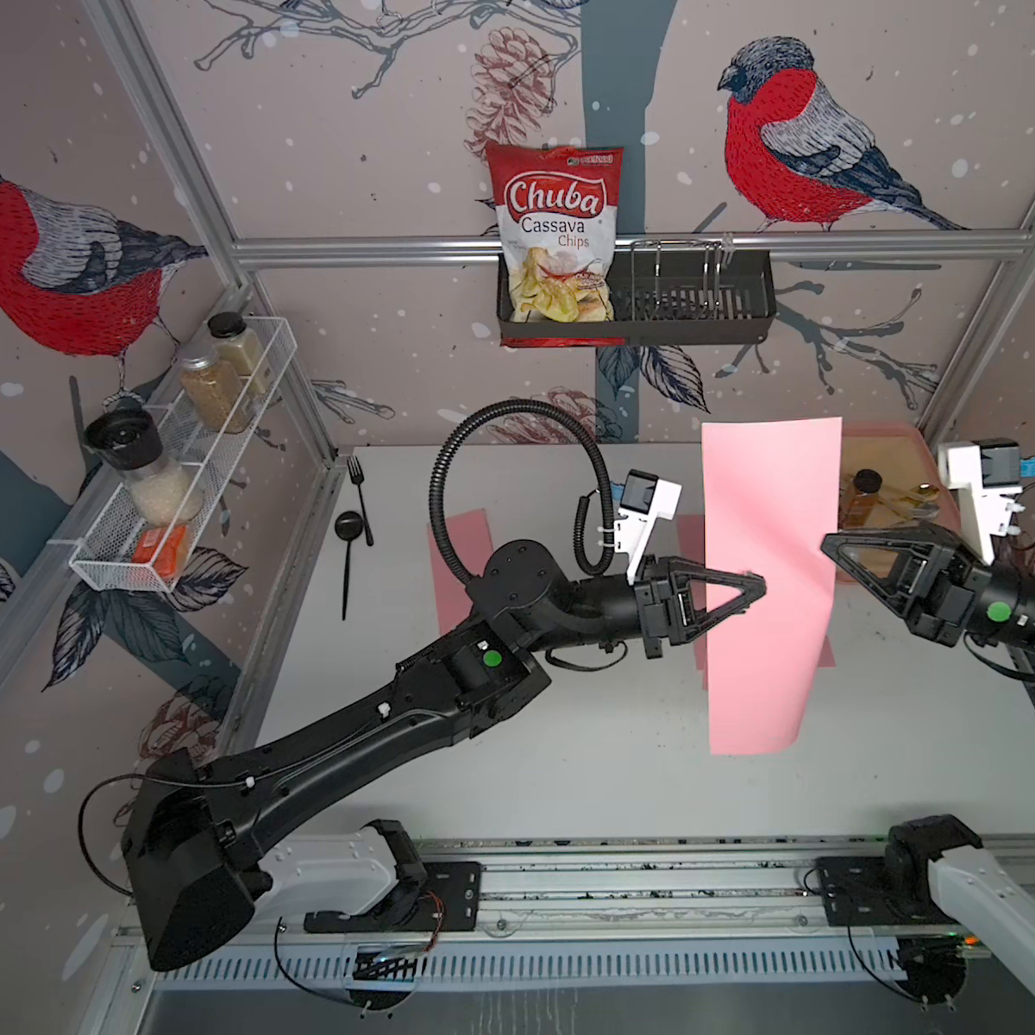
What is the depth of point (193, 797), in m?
0.444
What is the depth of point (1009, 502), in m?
0.459
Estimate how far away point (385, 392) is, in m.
1.184
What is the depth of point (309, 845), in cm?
54.4
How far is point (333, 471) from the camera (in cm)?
124.2
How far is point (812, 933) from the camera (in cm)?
72.4
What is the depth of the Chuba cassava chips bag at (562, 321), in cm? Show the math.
Actual size ≈ 14.4 cm
Edges: (511, 321), (612, 321)
Size in the image = 612 − 511 = 101 px
Focal length ≈ 630 px
Distance from the camera = focal length × actual size ÷ size in the image = 630 × 14.4 ÷ 101 = 89.8 cm
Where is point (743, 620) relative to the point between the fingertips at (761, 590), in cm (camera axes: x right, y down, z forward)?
-1.3, 2.6, 0.4
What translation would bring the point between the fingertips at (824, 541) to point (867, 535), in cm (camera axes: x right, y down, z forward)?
2.8, -0.6, -1.4
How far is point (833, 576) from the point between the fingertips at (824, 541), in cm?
3.3
